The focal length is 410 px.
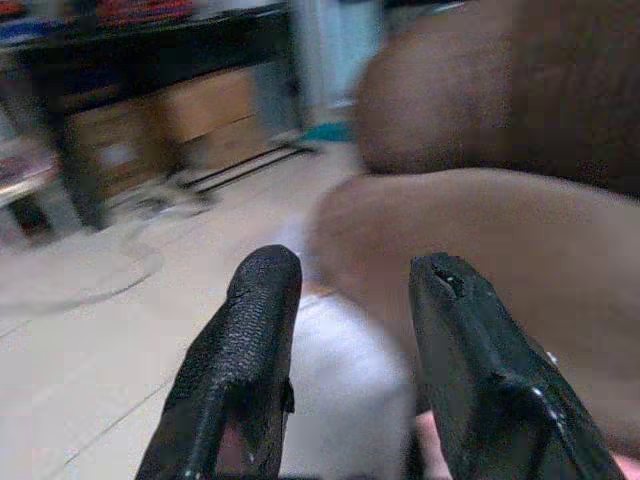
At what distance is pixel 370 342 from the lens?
0.492m

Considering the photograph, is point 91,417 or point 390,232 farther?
point 91,417

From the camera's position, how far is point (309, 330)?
1.745 feet

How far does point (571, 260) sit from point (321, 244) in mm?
375

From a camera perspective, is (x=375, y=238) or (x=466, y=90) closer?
(x=375, y=238)

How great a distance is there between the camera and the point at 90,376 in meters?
1.001

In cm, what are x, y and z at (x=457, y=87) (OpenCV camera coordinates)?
(27.8, -31.8, 84.9)

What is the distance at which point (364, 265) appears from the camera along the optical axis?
0.613 m

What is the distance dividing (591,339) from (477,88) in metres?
0.589

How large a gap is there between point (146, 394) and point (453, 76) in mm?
981

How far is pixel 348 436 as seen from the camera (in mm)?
449

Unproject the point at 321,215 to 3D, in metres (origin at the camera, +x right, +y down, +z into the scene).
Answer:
(-0.006, -0.045, 0.782)

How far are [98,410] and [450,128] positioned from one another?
39.45 inches

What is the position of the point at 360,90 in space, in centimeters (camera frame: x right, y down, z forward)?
(7.6, -31.7, 86.5)

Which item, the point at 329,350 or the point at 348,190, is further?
the point at 348,190

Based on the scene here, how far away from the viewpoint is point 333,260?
0.663 m

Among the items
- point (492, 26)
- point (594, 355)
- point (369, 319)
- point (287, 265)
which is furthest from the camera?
point (492, 26)

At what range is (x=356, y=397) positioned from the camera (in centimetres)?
43.8

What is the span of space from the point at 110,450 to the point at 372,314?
0.659 m

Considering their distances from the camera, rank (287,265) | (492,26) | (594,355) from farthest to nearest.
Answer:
(492,26), (594,355), (287,265)

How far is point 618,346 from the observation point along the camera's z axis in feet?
1.391

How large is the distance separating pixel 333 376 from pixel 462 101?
0.655 meters

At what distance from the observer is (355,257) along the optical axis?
2.079 ft
